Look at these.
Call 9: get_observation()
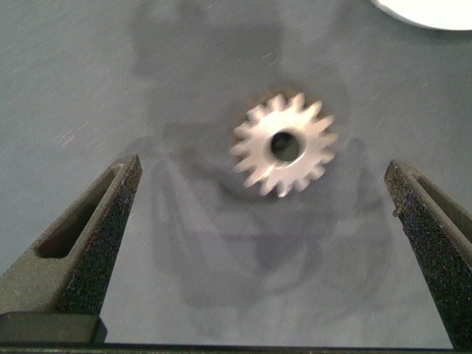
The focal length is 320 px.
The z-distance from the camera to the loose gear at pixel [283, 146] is 5.4 inches.
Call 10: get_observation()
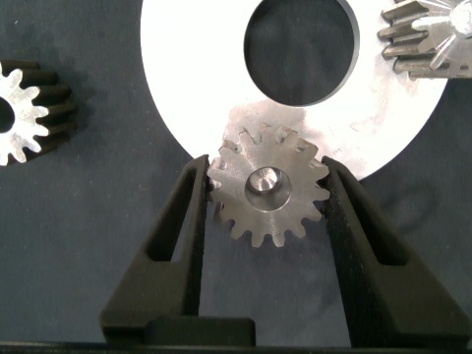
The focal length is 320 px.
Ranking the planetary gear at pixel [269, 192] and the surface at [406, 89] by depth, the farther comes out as the surface at [406, 89].
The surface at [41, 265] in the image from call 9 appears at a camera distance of 2.9 inches.
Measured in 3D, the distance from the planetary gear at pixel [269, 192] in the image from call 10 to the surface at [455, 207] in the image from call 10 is 4.8 inches.
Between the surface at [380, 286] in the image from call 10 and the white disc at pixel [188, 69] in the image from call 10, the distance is 4.4 inches.
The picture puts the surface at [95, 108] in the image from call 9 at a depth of 5.5 inches.
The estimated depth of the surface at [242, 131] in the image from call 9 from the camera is 5.0 inches.
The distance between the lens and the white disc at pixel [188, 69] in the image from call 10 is 5.4 inches.
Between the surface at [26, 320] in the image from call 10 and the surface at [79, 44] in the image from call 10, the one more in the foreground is the surface at [79, 44] in the image from call 10.
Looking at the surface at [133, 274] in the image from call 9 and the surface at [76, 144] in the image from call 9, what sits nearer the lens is the surface at [76, 144] in the image from call 9.
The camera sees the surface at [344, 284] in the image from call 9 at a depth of 7.9 inches.
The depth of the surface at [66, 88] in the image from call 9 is 5.3 inches.
